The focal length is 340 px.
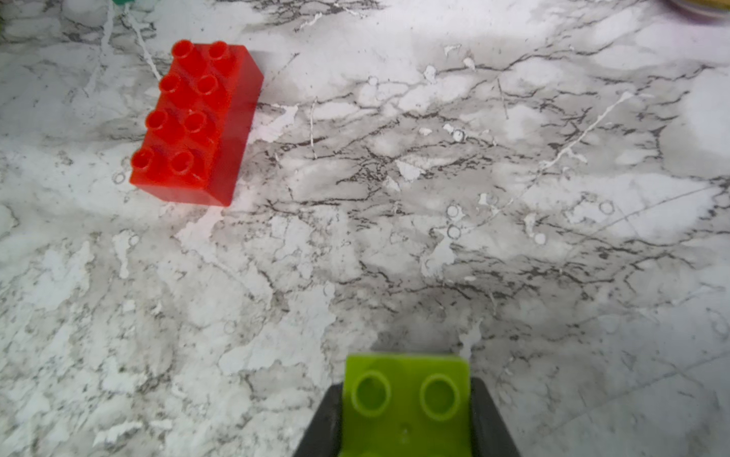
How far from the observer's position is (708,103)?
0.120 m

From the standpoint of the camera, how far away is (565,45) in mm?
136

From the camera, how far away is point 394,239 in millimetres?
127

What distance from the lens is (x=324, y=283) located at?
12.7 centimetres

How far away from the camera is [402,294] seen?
122 millimetres

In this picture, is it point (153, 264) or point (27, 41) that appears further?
point (27, 41)

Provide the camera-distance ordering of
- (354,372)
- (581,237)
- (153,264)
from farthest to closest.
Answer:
(153,264) > (581,237) > (354,372)

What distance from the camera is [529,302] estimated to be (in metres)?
0.114

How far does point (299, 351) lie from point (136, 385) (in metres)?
0.058

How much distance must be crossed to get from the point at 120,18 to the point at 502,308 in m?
0.216

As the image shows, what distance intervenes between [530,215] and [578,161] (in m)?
0.029

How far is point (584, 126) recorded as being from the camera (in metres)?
0.126

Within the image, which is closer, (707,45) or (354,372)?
(354,372)

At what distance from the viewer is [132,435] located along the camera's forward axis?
0.125 m

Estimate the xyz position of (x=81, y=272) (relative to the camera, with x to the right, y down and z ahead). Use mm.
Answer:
(-108, 15, 144)

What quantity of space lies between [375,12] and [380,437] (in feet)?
0.515

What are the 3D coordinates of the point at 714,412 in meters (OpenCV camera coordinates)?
(0.108, 0.053, 0.097)

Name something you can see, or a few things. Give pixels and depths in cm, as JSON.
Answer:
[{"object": "lime brick", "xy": [407, 439], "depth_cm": 7.9}]
